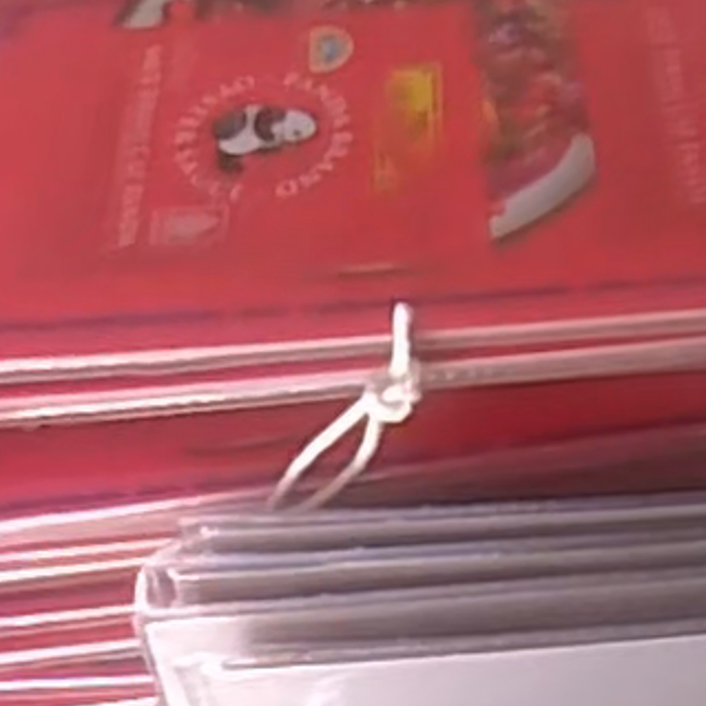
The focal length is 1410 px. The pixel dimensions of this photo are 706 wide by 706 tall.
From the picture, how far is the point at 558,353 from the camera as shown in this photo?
249 mm

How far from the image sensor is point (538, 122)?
27.5cm

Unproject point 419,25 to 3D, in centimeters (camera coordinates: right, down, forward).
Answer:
(1.4, -7.0, 29.6)

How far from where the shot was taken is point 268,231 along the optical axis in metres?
0.267

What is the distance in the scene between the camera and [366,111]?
0.283 m

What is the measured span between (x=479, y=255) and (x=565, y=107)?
0.041 metres

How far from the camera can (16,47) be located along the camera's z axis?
306 millimetres

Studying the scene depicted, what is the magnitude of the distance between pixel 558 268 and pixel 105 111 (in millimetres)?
101

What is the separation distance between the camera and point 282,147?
28.0 cm

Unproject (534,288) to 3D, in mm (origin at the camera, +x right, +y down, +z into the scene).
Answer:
(33, -12, 253)

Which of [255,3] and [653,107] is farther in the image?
[255,3]

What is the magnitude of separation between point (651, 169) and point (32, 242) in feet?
0.386

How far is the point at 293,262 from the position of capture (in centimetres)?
26.1

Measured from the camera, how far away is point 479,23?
0.966 feet

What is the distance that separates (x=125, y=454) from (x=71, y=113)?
2.75 inches

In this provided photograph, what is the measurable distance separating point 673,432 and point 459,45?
91 millimetres

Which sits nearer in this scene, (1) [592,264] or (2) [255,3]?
(1) [592,264]

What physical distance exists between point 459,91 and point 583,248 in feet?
0.159

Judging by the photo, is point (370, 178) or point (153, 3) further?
point (153, 3)

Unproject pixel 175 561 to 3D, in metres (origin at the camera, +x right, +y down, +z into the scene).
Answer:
(-0.032, 0.037, 0.262)

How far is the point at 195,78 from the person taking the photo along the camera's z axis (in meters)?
0.294
